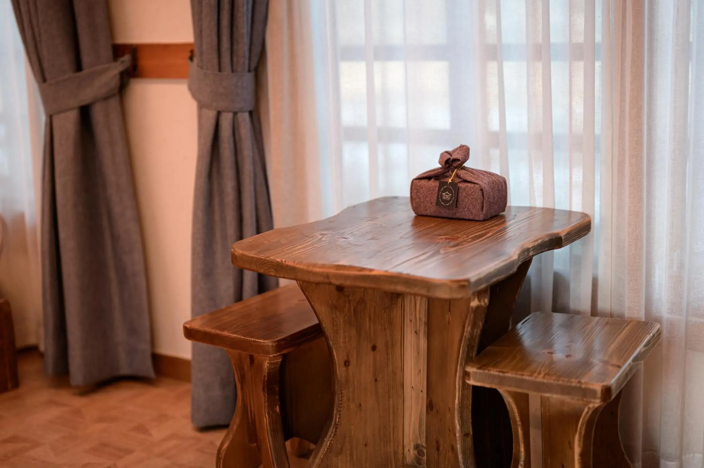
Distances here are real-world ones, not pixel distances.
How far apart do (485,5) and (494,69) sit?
0.58 feet

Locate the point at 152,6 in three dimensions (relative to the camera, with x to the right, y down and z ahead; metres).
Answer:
(-0.70, -0.79, 2.62)

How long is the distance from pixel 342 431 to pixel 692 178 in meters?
1.08

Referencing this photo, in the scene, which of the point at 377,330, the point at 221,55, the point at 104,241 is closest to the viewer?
the point at 377,330

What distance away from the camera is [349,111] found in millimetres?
2342

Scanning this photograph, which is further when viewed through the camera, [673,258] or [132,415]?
[132,415]

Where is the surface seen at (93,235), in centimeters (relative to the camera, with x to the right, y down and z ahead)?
(-97, 1, 280)

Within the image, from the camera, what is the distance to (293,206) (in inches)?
97.2

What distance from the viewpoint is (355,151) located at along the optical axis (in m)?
2.35

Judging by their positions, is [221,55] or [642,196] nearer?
[642,196]

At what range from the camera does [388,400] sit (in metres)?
1.79

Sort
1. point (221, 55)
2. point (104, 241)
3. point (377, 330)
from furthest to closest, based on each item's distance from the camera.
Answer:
point (104, 241) > point (221, 55) > point (377, 330)

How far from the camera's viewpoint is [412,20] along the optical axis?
2170 mm

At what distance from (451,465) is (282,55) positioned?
1.35m

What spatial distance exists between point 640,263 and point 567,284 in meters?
0.22

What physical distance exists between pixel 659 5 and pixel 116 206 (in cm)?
191

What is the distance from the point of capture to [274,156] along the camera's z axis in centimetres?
243

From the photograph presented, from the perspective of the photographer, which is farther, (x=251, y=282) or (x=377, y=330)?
(x=251, y=282)

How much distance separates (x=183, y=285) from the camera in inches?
110

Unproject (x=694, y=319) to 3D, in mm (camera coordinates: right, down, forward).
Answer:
(896, 223, 1964)

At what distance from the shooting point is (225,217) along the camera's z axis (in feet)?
8.16

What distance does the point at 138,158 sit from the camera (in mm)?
2793

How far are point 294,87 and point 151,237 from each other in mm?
866
